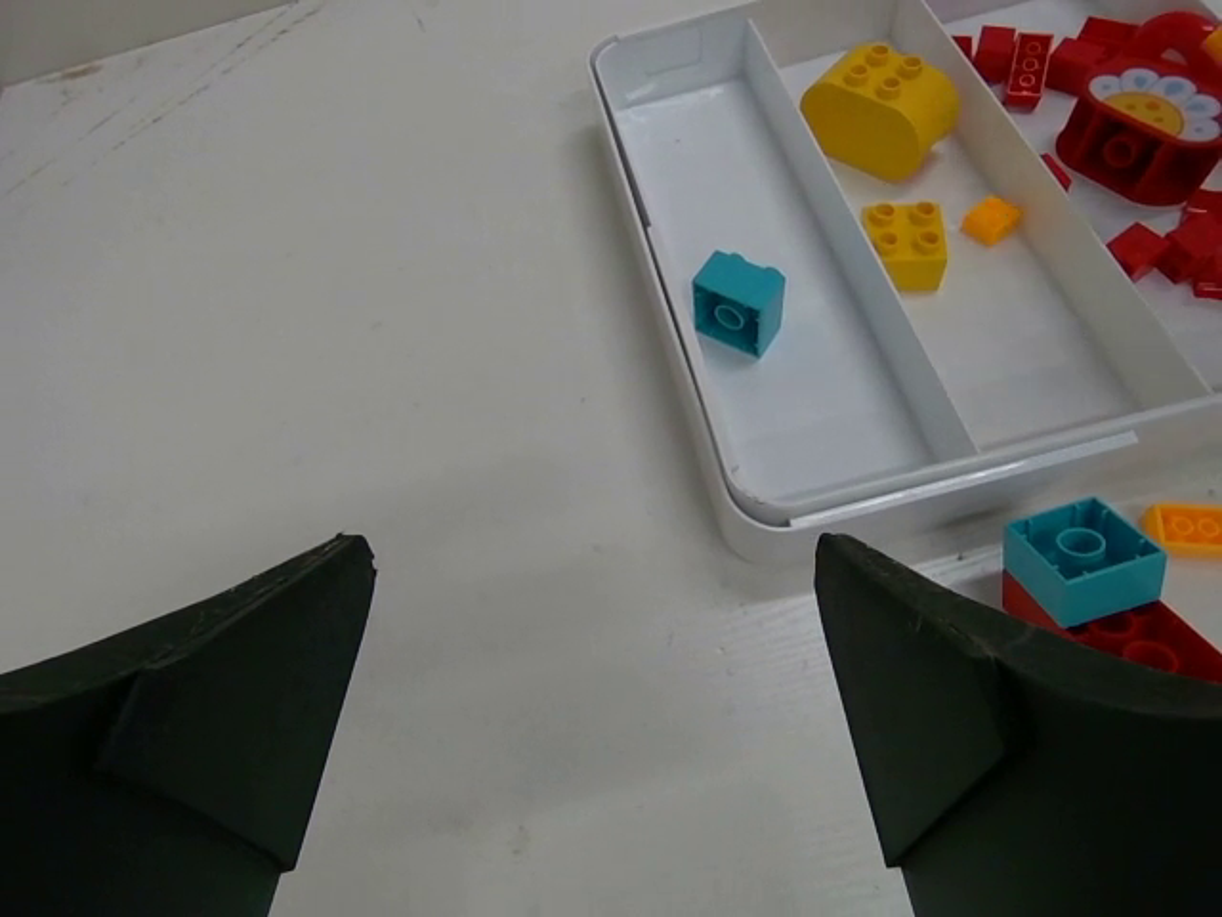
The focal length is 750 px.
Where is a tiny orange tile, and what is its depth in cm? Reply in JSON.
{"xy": [991, 218], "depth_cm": 31.6}
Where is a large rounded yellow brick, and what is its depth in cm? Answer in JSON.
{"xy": [879, 106], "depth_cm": 31.9}
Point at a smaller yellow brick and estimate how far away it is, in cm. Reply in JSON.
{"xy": [905, 243], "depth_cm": 30.4}
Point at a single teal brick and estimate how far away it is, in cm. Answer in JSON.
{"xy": [737, 302], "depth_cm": 29.3}
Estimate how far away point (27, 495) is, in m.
0.339
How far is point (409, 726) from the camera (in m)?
0.269
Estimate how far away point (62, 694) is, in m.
0.073
